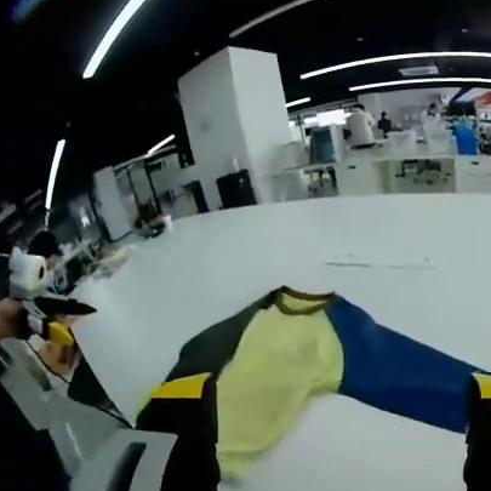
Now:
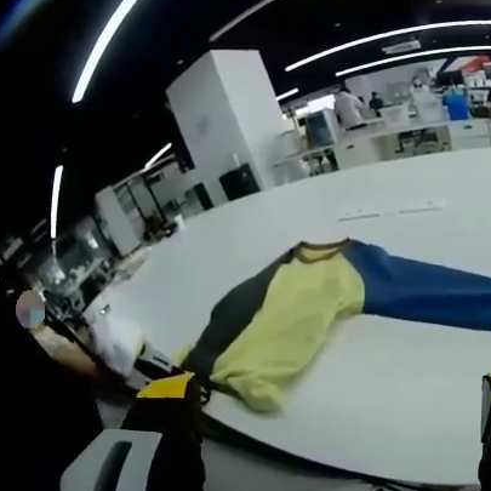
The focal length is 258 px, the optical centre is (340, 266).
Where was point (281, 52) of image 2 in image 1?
[299, 59]
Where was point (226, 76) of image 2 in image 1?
[238, 75]
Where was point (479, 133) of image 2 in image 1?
[485, 171]
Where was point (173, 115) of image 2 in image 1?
[181, 107]
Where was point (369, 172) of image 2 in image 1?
[366, 206]
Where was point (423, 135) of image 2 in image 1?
[427, 163]
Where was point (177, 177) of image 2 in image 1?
[177, 169]
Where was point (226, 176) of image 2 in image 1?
[223, 179]
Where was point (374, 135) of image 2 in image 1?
[377, 159]
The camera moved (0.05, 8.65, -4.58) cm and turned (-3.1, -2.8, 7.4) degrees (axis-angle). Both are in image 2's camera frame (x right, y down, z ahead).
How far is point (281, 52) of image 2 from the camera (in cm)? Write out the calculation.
Match in image 1: (299, 59)
Lens distortion: too large to triangulate
Depth ≈ 355.9 cm
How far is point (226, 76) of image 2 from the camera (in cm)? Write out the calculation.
Match in image 1: (238, 75)
Lens distortion: too large to triangulate
Depth ≈ 225.5 cm
